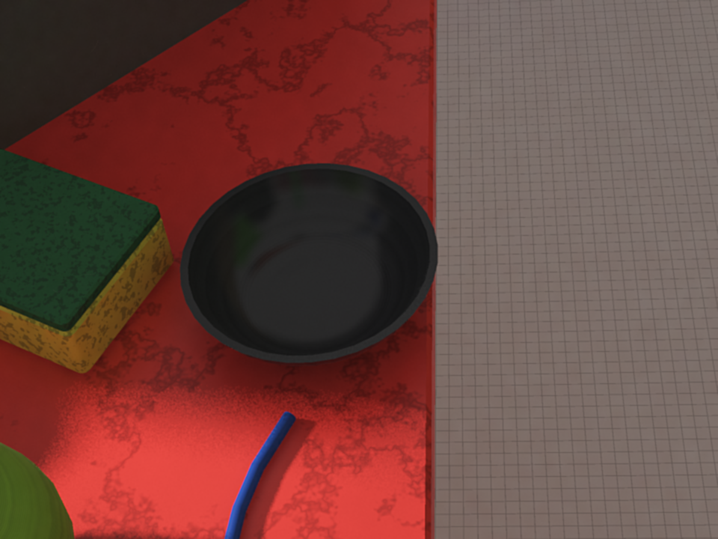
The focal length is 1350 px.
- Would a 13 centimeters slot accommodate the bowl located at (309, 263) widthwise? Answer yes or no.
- yes
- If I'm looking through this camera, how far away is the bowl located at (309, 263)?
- 51.9 centimeters
